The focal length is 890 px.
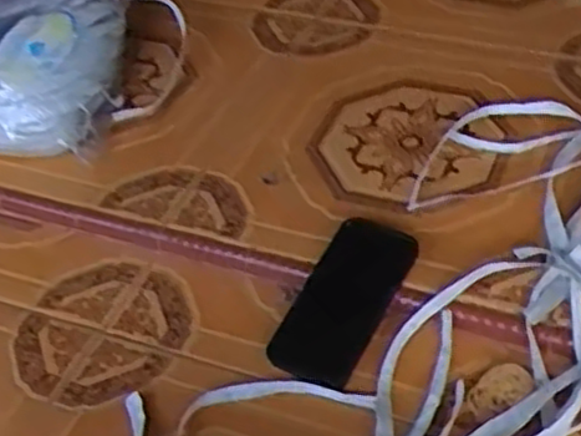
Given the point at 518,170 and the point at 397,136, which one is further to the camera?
the point at 397,136

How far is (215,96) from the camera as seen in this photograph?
3.605ft

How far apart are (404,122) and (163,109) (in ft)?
0.96

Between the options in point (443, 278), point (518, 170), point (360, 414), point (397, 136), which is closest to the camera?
point (360, 414)

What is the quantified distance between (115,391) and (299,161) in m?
0.35

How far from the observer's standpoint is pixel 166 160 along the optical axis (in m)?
1.07

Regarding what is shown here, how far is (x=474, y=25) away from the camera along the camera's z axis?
115.0 centimetres

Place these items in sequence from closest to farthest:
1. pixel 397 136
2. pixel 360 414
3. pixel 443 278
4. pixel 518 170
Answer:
pixel 360 414 → pixel 443 278 → pixel 518 170 → pixel 397 136

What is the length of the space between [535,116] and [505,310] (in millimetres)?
273

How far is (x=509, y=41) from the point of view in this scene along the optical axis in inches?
43.97

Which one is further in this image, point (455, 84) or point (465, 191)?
point (455, 84)

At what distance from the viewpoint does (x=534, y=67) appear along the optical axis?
107.6 centimetres

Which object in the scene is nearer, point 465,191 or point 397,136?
point 465,191

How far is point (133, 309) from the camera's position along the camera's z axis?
2.865 ft

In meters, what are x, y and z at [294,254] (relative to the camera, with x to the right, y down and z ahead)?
(0.004, 0.036, 0.869)

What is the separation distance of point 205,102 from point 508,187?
39.0cm

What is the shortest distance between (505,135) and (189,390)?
44.9 centimetres

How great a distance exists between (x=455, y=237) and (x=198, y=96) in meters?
0.40

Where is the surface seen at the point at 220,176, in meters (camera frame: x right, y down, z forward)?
(-0.075, -0.045, 0.971)

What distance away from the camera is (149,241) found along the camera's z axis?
914 millimetres

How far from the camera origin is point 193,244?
910 millimetres

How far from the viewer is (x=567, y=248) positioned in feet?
2.63

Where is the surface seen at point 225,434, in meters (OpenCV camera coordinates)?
(-0.054, 0.181, 0.743)
